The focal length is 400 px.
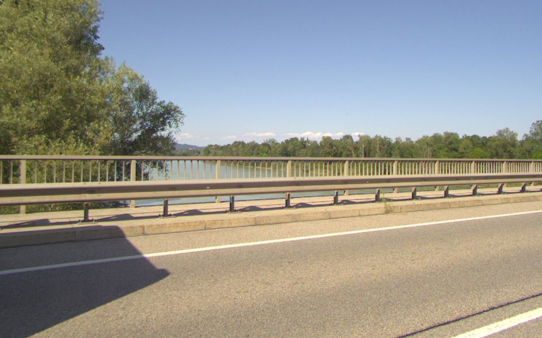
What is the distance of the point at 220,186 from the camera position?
7350 mm

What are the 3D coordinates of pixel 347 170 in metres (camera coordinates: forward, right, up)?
(11.08, 2.08, -0.02)

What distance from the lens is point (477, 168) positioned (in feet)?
46.5

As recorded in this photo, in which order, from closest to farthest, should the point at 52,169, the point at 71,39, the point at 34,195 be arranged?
the point at 34,195 → the point at 52,169 → the point at 71,39

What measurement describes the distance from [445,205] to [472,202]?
121 cm

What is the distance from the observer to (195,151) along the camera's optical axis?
8553 mm

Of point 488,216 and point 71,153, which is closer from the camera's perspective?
point 71,153

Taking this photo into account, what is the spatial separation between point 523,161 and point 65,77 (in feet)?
52.6

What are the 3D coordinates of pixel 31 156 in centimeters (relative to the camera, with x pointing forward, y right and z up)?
(808, -498, 25)

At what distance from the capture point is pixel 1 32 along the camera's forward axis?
10.4 meters

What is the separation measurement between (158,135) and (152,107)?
98cm

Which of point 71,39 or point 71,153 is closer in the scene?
point 71,153

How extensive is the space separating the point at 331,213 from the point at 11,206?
6025mm

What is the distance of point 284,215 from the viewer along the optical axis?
780 centimetres

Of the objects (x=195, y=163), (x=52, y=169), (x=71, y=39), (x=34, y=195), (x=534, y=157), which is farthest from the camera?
(x=534, y=157)

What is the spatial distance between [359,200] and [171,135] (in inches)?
313

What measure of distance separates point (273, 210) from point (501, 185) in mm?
9920

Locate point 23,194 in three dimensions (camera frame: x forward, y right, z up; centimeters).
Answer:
(567, -358, -35)

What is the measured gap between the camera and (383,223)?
7.73 m

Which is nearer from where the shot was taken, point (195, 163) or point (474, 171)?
point (195, 163)

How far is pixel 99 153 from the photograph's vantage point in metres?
7.51

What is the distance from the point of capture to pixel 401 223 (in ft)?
25.3

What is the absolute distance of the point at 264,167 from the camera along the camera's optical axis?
9620 mm
